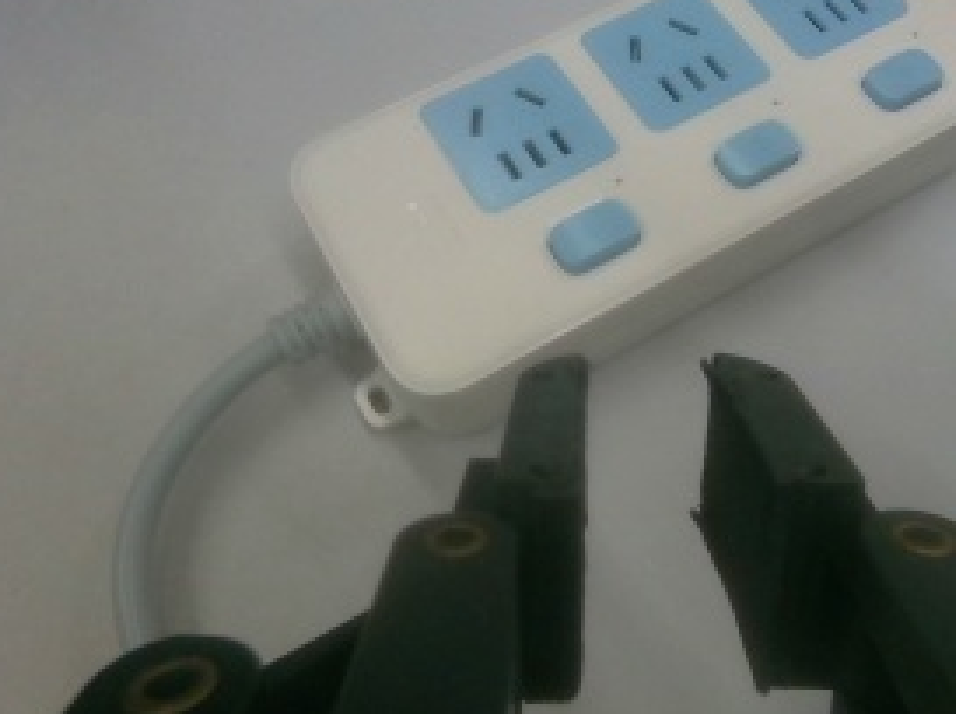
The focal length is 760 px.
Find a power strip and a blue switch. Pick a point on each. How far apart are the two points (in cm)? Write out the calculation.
Power strip: at (541, 204), depth ~ 16.2 cm
Blue switch: at (758, 152), depth ~ 16.5 cm
Gap across the image ~ 4.9 cm
Depth gap = 16.5 - 16.2 = 0.3 cm
Distance = sqrt(gap across the image**2 + depth gap**2) = sqrt(4.9**2 + 0.3**2) = 4.9 cm
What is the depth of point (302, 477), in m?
0.170
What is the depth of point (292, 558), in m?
0.163
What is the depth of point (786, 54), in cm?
17.8
